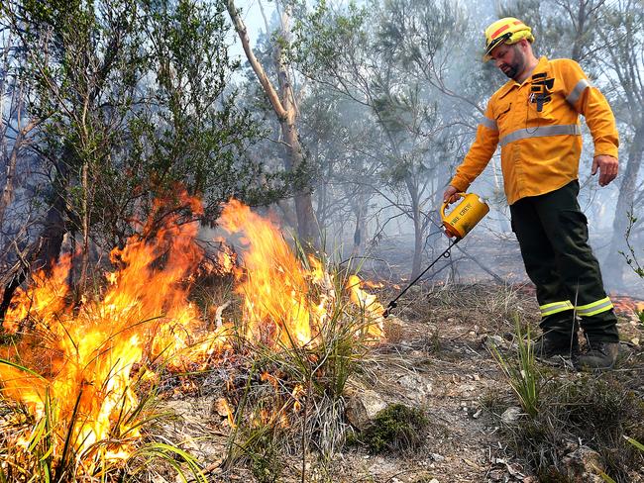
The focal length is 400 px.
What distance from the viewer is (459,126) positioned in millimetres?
19609

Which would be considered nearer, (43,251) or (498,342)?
(498,342)

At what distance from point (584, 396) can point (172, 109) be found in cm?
410

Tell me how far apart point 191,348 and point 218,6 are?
3.87 m

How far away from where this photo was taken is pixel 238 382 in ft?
7.55

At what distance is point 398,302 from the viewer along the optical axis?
4832mm

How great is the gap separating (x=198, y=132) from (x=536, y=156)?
324 cm

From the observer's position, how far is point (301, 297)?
2.86 metres

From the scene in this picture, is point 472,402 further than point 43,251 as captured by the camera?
No

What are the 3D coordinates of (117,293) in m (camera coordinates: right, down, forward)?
(-1.68, 0.43, 3.30)

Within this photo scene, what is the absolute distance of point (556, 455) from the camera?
5.63ft

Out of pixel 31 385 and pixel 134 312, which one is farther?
pixel 134 312

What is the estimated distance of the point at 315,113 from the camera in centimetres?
1252

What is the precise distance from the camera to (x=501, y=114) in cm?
293

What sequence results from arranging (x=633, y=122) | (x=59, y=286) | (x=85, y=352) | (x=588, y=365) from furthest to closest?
(x=633, y=122)
(x=59, y=286)
(x=588, y=365)
(x=85, y=352)

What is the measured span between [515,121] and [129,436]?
289 centimetres

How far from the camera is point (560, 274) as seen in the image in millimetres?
2611

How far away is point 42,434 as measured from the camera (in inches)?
54.0

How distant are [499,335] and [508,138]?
1601 mm

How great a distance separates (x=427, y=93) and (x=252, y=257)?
15573mm

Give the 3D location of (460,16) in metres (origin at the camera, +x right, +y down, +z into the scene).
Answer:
(3.82, -6.24, 11.14)

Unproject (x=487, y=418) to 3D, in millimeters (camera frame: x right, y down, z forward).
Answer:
(875, 932, 2123)

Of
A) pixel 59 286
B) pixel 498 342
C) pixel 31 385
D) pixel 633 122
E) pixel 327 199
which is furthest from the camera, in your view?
pixel 327 199
